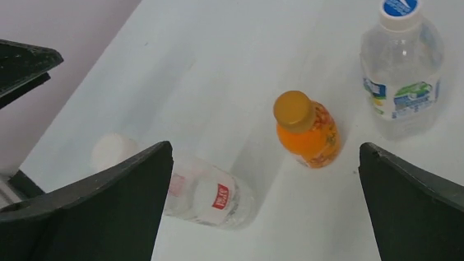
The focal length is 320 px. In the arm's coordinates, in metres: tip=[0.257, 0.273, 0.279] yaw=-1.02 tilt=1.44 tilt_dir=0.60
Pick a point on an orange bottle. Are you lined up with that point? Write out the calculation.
Orange bottle: at (306, 127)
Spot straight below the gripper: (351, 238)
Error right in the image: about -0.017 m
Error up in the image: about 0.091 m
Image right, in the arm's axes = (cos(yaw), sin(yaw)) = (cos(-1.02), sin(-1.02)) = (0.523, -0.852)
Image up, in the arm's axes = (-sin(yaw), cos(yaw)) = (0.852, 0.523)
Move = error right * image right + error up * image up = -0.017 * (0.523, -0.852) + 0.091 * (0.852, 0.523) = (0.069, 0.062) m
Goal = tip + move = (0.257, 0.273) + (0.069, 0.062) = (0.326, 0.335) m
Distance to move = sqrt(0.069^2 + 0.062^2) = 0.093 m
Lined up (within 0.02 m)? 0.093 >= 0.02, so no
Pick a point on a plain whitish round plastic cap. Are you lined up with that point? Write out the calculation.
Plain whitish round plastic cap: at (401, 15)
Spot straight below the gripper: (351, 238)
Error right in the image: about 0.083 m
Error up in the image: about 0.117 m
Image right, in the arm's axes = (cos(yaw), sin(yaw)) = (cos(-1.02), sin(-1.02)) = (0.523, -0.852)
Image up, in the arm's axes = (-sin(yaw), cos(yaw)) = (0.852, 0.523)
Move = error right * image right + error up * image up = 0.083 * (0.523, -0.852) + 0.117 * (0.852, 0.523) = (0.143, -0.010) m
Goal = tip + move = (0.257, 0.273) + (0.143, -0.010) = (0.400, 0.263) m
Distance to move = sqrt(0.143^2 + (-0.010)^2) = 0.143 m
Lined up (within 0.02 m)? 0.143 >= 0.02, so no
